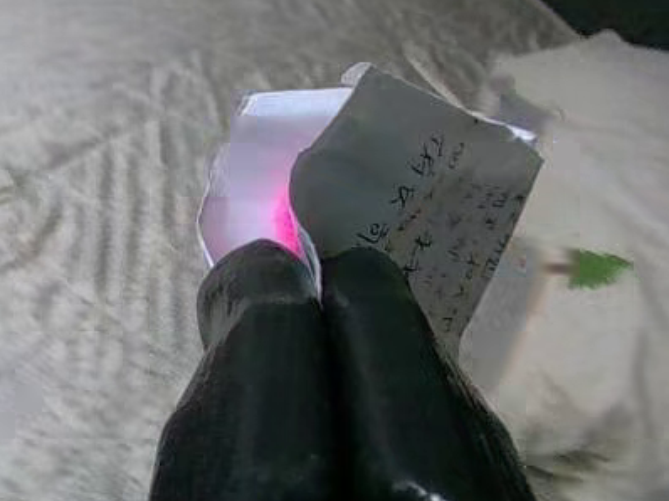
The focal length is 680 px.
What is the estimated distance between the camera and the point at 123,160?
731 mm

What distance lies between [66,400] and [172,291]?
0.139 meters

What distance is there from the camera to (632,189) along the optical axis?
0.567 metres

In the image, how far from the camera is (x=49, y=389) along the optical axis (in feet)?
1.654

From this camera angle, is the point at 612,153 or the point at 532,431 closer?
the point at 532,431

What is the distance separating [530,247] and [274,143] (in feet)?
1.571

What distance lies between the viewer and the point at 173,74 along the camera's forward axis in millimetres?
880

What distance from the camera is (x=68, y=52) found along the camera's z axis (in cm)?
88.0

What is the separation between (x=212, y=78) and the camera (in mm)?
888

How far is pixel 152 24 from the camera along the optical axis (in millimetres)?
978

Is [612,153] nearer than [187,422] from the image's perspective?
No

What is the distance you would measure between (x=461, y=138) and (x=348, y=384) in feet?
0.243

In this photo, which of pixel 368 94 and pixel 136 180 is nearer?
pixel 368 94

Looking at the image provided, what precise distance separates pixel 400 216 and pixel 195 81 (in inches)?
31.53

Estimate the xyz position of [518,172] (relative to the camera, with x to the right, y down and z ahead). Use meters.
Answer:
(0.036, -0.015, 0.141)

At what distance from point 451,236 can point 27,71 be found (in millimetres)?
842

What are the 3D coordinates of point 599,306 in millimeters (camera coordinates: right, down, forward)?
(181, 39, 499)

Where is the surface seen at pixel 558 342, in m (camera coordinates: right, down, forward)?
(0.153, 0.064, 0.496)

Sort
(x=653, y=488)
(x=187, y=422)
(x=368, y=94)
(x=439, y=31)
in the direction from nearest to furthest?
(x=187, y=422) → (x=368, y=94) → (x=653, y=488) → (x=439, y=31)

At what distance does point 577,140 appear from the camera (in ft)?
2.070

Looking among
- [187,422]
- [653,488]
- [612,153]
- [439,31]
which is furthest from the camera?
[439,31]

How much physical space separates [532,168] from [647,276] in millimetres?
403

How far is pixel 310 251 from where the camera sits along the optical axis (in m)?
0.103
